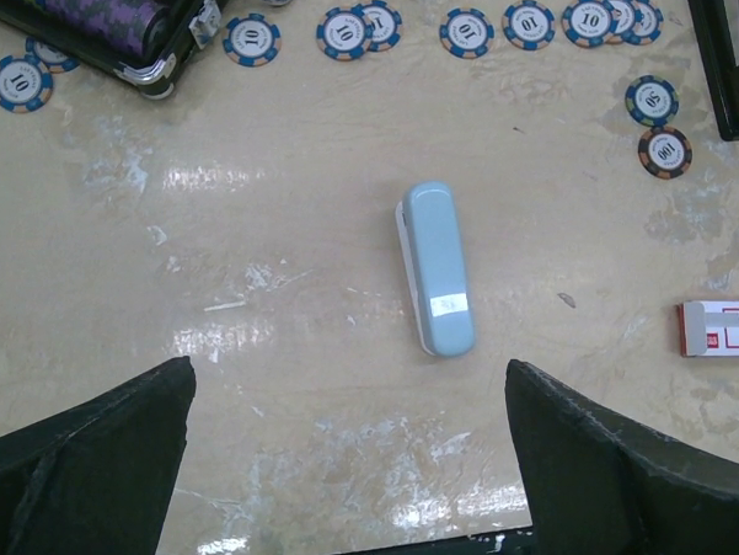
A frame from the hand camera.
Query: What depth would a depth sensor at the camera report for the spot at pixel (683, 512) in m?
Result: 0.064 metres, roughly.
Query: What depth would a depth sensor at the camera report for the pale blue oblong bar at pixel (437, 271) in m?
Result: 0.307 metres, roughly.
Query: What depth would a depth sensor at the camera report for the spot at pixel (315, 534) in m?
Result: 0.322 metres, roughly.
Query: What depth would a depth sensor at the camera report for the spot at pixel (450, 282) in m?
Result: 0.308 metres, roughly.
